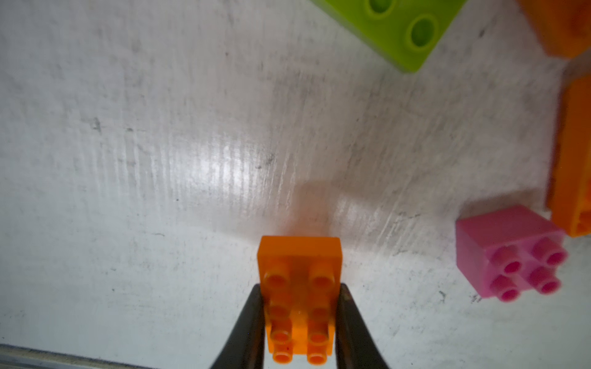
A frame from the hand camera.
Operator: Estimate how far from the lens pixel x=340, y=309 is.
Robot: ~84 mm.
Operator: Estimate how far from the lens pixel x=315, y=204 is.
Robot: ~107 mm.
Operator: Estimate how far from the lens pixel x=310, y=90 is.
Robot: ~86 mm.
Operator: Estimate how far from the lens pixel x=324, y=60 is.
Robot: ~82 mm.
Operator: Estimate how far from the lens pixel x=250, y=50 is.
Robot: ~81 mm.
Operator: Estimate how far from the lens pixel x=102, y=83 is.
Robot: ~84 mm.
